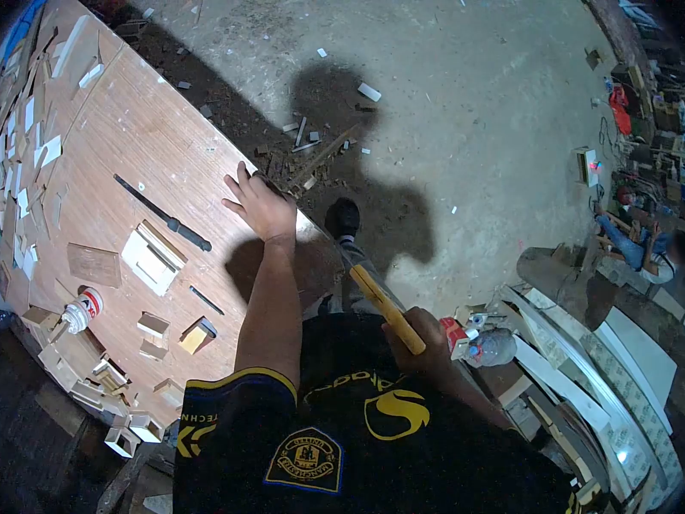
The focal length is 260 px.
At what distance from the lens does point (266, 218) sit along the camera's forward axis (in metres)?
0.456

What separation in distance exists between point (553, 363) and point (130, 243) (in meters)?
2.513

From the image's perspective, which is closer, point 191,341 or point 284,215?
point 284,215

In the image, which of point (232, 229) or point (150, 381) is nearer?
point (232, 229)

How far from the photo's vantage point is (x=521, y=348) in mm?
1660

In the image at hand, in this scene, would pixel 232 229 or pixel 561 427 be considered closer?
pixel 232 229

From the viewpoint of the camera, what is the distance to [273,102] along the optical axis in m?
1.054

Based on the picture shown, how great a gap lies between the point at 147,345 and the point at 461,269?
164.9cm

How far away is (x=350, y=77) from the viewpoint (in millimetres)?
1044

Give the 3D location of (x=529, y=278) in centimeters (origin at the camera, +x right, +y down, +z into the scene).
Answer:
(143.5, 15.2, 164.9)

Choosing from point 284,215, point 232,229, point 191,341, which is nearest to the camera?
point 284,215

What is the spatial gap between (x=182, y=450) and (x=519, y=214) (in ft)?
6.472

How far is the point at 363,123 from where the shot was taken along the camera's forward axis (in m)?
1.144

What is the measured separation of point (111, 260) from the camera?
468mm

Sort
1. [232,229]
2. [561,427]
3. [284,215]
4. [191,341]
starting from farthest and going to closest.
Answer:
[561,427] → [191,341] → [232,229] → [284,215]

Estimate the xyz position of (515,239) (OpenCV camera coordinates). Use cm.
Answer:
(122.2, -13.3, 157.0)

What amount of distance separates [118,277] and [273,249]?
462mm

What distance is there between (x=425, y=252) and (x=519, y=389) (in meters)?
1.527

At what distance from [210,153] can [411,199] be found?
1090 millimetres

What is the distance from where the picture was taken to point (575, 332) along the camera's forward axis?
1.438 meters

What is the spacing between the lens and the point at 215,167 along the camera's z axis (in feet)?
1.499

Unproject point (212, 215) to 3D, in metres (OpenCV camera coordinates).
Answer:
(-0.265, -0.087, 0.488)

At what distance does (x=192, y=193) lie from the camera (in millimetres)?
464
